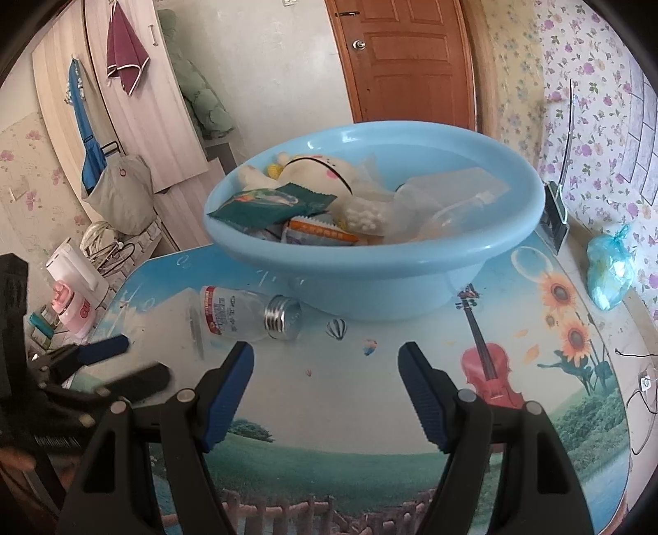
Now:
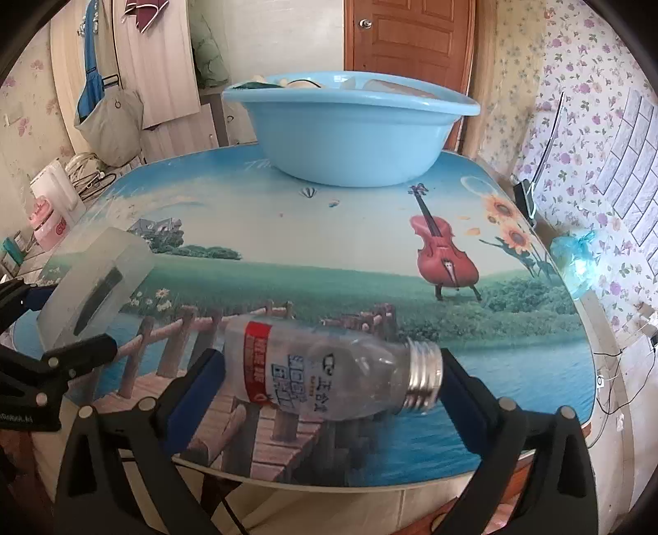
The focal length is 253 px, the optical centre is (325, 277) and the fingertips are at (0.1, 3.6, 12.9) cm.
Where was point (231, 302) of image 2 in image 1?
[272, 492]
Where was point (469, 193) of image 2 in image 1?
[524, 282]
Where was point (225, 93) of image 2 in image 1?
[215, 224]
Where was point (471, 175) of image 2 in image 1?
[522, 245]
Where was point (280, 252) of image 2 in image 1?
[315, 435]
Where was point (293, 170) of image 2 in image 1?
[318, 306]
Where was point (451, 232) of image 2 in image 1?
[507, 365]
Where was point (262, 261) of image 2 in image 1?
[296, 446]
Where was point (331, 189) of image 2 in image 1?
[366, 324]
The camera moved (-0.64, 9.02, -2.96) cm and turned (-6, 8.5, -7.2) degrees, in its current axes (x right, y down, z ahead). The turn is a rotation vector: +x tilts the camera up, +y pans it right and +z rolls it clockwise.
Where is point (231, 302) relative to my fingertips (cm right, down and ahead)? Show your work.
In image 1: (272, 492)
Lens distortion: too large to triangulate
Depth: about 13.5 cm
Right of the camera: about -5.3 cm
Down from the camera: about 1.4 cm
Offset = (right, down, depth) - fingertips = (-5.3, 1.4, 13.5) - (0.1, 3.6, 12.9) = (-5.4, -2.2, 0.6) cm
If I closed now, would that point be between the fingertips? no
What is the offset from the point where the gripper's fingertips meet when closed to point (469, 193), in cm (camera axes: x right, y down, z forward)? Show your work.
In image 1: (524, 282)
Lens distortion: too large to triangulate
Depth: about 21.7 cm
Right of the camera: about 14.6 cm
Down from the camera: about -8.6 cm
Offset = (right, down, depth) - fingertips = (14.6, -8.6, 21.7) - (0.1, 3.6, 12.9) = (14.5, -12.2, 8.8) cm
If I closed now, would that point be between the fingertips? no
